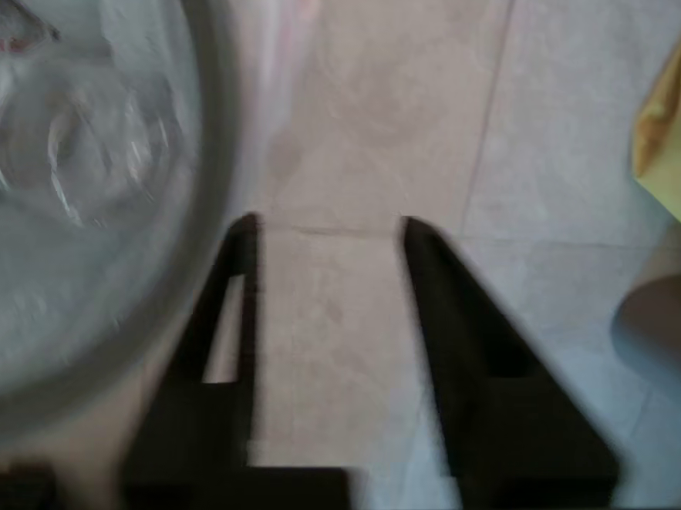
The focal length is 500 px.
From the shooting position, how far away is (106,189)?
0.180m

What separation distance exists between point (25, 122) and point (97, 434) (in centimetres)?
42.5

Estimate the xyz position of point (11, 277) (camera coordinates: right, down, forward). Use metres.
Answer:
(-0.133, 0.009, 0.187)

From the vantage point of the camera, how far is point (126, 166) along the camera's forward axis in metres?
0.176

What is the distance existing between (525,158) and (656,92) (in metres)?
0.132

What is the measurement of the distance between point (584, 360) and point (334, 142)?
0.407 m

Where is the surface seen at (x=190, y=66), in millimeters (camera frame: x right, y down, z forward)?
(-48, -60, 153)

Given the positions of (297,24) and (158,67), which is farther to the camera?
(297,24)

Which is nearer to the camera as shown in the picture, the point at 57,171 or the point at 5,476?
the point at 57,171

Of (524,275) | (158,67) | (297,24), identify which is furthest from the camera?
(524,275)

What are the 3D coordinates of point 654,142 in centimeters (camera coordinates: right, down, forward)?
(29.3, -10.6, 48.6)

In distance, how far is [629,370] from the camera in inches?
25.20

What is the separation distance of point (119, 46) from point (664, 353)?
571mm

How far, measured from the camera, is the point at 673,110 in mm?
477

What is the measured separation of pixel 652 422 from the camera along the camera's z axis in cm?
68.3

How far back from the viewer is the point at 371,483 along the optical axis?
1.985 feet

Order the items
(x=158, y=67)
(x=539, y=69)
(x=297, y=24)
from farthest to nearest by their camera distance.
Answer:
1. (x=539, y=69)
2. (x=297, y=24)
3. (x=158, y=67)

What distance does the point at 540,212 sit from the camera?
0.517 meters

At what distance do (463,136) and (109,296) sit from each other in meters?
0.372

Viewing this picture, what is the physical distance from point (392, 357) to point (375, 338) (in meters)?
0.032

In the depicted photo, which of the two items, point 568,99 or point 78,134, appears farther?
point 568,99

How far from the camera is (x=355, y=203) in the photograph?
469 millimetres

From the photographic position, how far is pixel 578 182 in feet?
1.684
